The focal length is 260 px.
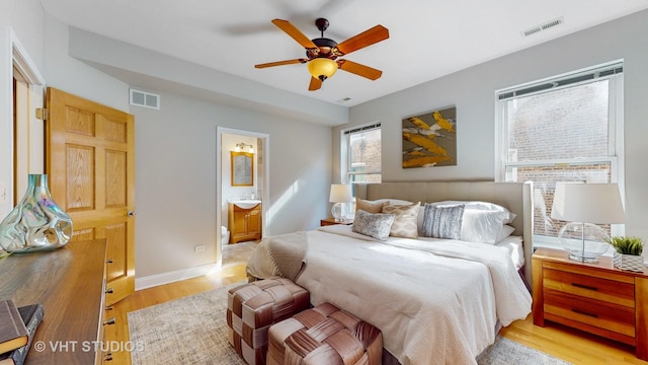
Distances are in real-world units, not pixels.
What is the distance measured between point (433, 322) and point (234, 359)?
4.79 feet

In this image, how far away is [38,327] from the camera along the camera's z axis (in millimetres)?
598

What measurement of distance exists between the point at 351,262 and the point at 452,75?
112 inches

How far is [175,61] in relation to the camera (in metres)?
2.99

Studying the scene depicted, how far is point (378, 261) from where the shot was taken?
2006mm

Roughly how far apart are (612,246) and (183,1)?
4174mm

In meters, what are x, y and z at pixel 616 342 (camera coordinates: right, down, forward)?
(2.29, 1.25, 2.06)

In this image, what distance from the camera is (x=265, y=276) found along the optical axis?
2.59 m

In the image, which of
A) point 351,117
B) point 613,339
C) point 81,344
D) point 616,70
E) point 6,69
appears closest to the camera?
point 81,344

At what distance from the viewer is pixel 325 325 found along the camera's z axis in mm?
1505

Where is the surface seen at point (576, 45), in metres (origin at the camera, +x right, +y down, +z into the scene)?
(2.41, -1.31, 2.51)

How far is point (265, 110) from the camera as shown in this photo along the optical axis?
4.07 meters

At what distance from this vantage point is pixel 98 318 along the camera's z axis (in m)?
0.67

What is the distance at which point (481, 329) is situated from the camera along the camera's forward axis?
160 cm

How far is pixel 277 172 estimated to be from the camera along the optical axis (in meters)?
4.48

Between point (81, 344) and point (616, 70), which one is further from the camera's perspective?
point (616, 70)

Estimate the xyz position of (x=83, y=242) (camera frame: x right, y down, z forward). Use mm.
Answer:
(-1285, 322, 1407)

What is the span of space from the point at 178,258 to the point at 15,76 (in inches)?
93.6

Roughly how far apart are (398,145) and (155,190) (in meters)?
3.44

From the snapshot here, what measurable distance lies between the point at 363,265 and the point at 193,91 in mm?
2931

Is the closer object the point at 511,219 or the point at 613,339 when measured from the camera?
the point at 613,339

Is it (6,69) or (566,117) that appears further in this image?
(566,117)

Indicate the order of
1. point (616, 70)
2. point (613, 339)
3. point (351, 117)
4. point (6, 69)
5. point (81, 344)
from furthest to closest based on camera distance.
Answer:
point (351, 117), point (616, 70), point (613, 339), point (6, 69), point (81, 344)
